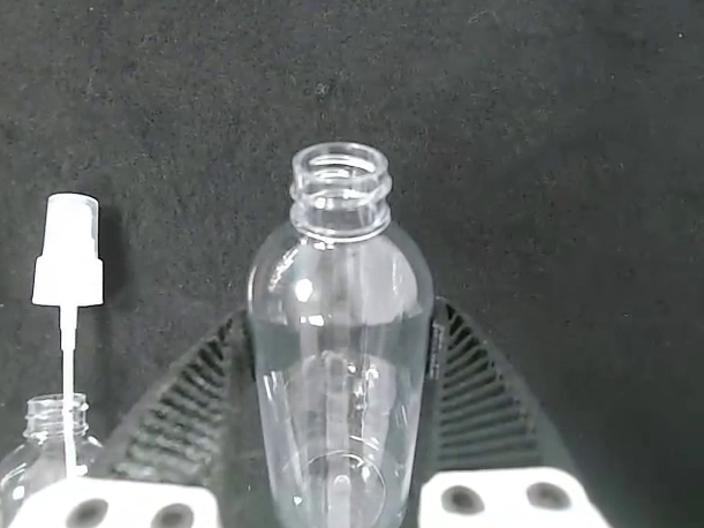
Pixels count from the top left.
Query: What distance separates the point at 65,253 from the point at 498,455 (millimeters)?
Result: Approximately 171 mm.
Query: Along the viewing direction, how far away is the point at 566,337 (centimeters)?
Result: Roughly 19.8 cm from the viewpoint.
